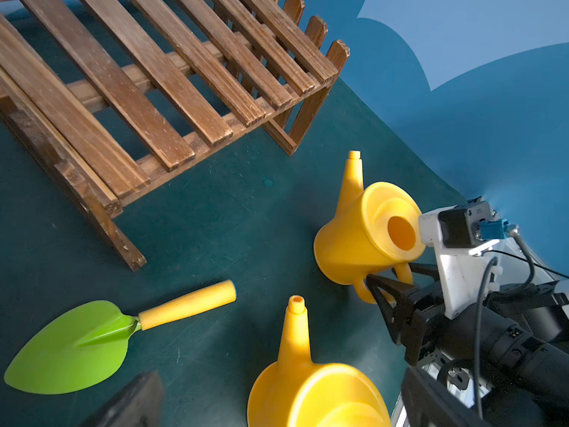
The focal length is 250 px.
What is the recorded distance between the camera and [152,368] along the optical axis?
0.815ft

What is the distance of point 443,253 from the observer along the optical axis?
0.751 feet

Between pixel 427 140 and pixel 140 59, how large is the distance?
0.622 m

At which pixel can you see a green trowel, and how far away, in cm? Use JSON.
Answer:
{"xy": [83, 344], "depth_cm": 21.6}

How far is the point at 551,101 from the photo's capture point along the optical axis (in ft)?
1.516

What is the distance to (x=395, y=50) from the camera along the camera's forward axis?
0.559 meters

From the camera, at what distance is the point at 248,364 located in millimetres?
281

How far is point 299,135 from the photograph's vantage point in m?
0.390

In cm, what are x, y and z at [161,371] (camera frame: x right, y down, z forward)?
(-12.6, 15.1, 25.0)

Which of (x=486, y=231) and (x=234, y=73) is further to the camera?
(x=234, y=73)

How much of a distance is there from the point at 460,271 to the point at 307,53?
0.866 feet

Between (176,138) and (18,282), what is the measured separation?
214 millimetres

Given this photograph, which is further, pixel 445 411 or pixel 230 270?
pixel 230 270

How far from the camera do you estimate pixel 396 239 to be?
1.011 ft

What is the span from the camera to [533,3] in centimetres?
41.8

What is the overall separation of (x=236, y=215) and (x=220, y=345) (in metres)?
0.152

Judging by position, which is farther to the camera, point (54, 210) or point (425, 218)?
point (54, 210)

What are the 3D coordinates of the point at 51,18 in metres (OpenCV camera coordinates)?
(-0.168, -0.131, 0.186)
